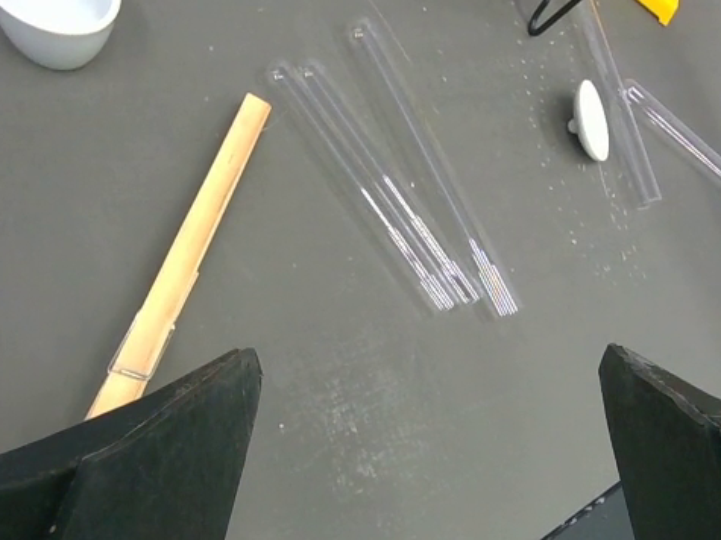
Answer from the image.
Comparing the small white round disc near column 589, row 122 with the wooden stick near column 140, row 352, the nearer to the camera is the wooden stick.
